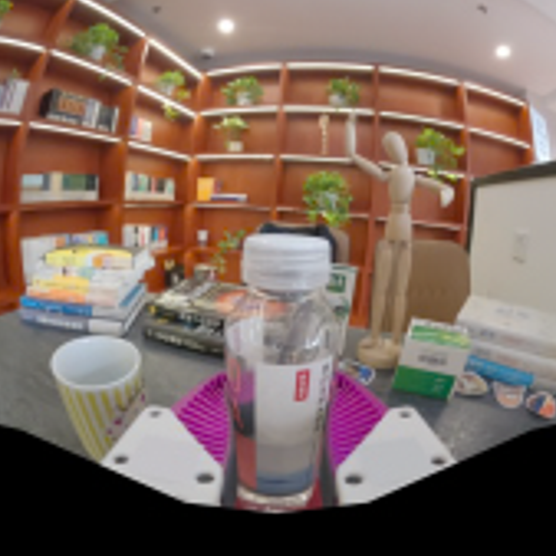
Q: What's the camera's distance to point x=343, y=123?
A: 216.3 cm.
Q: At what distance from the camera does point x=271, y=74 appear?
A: 218.3 cm.
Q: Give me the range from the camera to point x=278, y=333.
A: 10.0 cm.
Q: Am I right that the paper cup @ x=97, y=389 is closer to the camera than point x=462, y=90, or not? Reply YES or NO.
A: YES.
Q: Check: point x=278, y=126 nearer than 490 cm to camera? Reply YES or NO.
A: YES.
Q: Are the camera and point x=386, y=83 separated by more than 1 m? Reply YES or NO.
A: YES.
